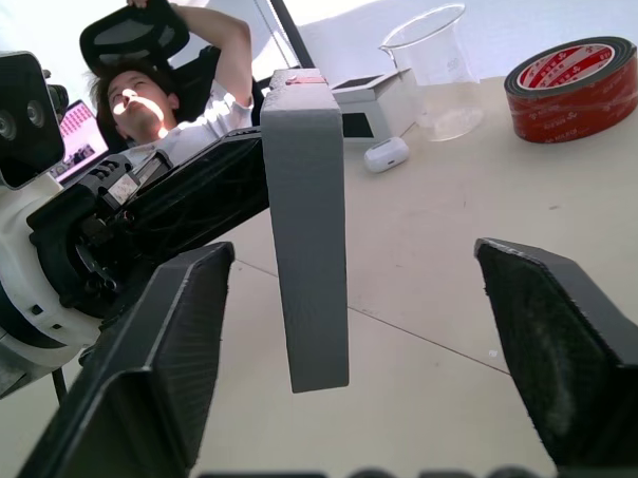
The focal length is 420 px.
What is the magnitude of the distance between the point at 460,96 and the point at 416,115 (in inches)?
2.45

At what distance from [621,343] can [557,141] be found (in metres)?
0.386

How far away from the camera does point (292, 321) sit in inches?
3.97

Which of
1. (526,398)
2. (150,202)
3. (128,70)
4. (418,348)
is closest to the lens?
(526,398)

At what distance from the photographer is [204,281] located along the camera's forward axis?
0.279 feet

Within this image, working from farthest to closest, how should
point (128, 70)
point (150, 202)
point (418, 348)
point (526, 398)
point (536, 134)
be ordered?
point (128, 70)
point (536, 134)
point (418, 348)
point (150, 202)
point (526, 398)

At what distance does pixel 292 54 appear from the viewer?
95.7cm

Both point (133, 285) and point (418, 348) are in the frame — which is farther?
point (418, 348)

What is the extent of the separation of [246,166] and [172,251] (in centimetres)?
4.3

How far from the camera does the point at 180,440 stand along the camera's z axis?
0.069 meters

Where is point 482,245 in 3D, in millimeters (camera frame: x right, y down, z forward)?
(40, 2, 102)

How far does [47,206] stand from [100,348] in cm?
10.1

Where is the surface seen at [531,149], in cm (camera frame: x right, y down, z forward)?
(20.4, -8.6, 39.6)

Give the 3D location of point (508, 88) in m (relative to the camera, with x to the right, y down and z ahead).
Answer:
(0.186, -0.148, 0.405)

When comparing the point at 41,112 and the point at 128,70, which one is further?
the point at 128,70

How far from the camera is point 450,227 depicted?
14.22 inches

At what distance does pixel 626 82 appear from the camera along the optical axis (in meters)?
0.354

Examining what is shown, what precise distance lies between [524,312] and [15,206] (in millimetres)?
164

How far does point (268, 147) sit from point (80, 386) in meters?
0.053

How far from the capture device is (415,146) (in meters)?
0.519

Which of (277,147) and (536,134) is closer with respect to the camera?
(277,147)

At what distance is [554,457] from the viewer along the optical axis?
0.233 ft

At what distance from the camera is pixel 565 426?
0.222ft
